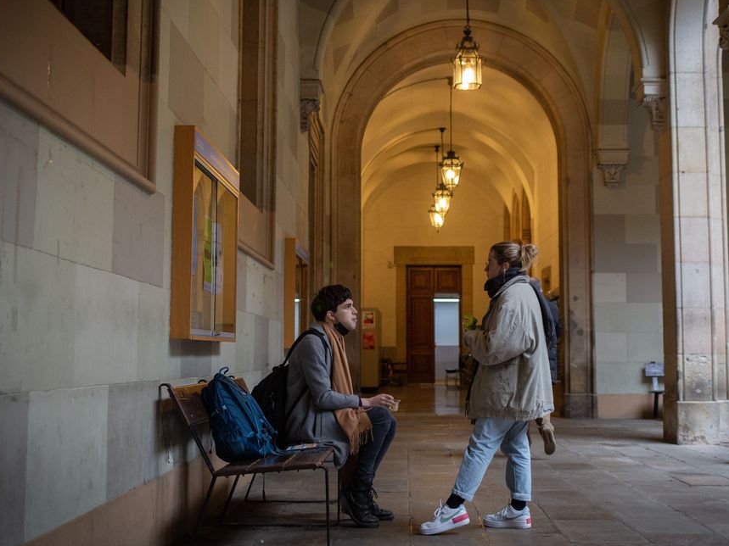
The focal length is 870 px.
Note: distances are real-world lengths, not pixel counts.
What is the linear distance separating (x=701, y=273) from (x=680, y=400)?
1360 mm

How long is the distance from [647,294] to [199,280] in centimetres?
979

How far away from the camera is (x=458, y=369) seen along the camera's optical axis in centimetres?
2450

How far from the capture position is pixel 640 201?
43.3 feet

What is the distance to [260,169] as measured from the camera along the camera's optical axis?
23.7 feet

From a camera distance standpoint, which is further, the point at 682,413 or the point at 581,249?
the point at 581,249

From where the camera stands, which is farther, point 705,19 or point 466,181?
point 466,181

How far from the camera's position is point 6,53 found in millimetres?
2533

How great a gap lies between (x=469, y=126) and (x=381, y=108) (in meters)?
3.83

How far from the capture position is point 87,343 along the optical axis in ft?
10.6

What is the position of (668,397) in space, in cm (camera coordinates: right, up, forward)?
(328, -134, 927)

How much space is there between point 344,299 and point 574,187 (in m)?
9.20

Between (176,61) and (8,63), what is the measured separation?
2044 mm

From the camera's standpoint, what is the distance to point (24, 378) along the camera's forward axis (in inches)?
106

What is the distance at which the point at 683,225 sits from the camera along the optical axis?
29.8 ft

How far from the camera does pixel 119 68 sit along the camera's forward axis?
3.74 metres

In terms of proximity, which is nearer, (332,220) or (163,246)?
(163,246)

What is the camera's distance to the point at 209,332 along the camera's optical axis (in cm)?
490

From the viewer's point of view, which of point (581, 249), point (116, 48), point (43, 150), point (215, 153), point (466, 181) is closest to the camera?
point (43, 150)

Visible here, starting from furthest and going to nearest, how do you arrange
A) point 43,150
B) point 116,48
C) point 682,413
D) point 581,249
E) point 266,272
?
point 581,249 > point 682,413 > point 266,272 > point 116,48 > point 43,150

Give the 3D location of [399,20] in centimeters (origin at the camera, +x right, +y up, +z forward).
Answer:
(56, 403, 1394)

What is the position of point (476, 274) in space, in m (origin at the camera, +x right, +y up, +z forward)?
(3.47, -0.04, 26.94)

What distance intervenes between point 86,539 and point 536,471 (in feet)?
15.3
